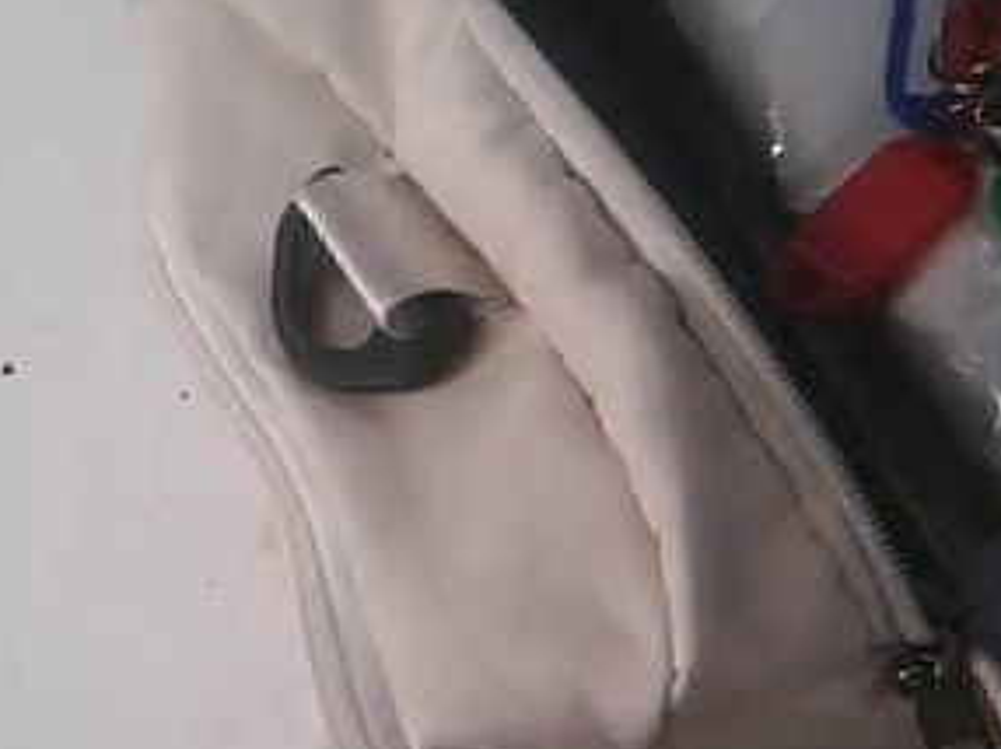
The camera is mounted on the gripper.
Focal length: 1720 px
Guess the length of the red tag at (855, 250).
1: 4.3 centimetres 2: 1.2 centimetres 3: 1.8 centimetres 4: 2.8 centimetres
1
Hey, how wide's the red tag at (855, 250)?
2.1 centimetres
